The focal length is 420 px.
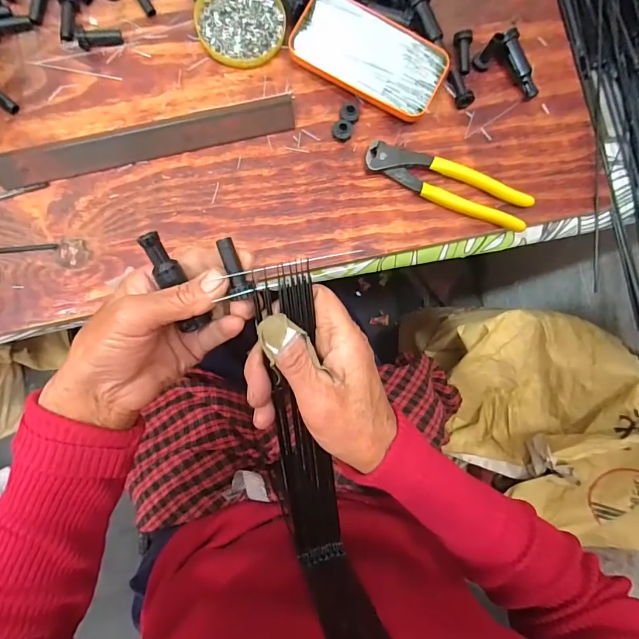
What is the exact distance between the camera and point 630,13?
0.425 meters

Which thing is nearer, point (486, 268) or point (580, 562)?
point (580, 562)

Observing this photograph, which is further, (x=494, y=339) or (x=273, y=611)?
(x=494, y=339)

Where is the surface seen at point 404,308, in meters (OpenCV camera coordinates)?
(0.238, -0.032, 1.170)

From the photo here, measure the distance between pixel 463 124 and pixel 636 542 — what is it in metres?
0.667

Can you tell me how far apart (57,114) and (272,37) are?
0.214 m

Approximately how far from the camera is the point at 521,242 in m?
0.445

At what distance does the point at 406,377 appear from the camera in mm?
520

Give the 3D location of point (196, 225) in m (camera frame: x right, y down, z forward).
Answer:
(-0.114, -0.087, 0.386)

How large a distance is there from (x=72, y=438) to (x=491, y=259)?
1.074m

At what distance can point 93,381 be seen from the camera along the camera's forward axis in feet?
0.818

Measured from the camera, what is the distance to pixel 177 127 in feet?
1.205

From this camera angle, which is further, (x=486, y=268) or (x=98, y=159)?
(x=486, y=268)

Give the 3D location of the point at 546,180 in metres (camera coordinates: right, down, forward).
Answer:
(0.230, -0.141, 0.422)

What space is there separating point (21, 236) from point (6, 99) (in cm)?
12.5

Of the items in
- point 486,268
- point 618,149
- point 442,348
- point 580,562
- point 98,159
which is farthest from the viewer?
point 486,268

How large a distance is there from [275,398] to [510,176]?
32.4cm

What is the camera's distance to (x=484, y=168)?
16.42 inches

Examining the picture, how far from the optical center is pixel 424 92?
0.399 metres

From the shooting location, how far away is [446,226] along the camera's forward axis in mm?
406

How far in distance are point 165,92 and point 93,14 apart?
3.90 inches

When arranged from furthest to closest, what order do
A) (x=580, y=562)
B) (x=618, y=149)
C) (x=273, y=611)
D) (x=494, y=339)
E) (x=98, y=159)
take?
(x=494, y=339), (x=618, y=149), (x=98, y=159), (x=580, y=562), (x=273, y=611)

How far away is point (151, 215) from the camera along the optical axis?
0.383 metres
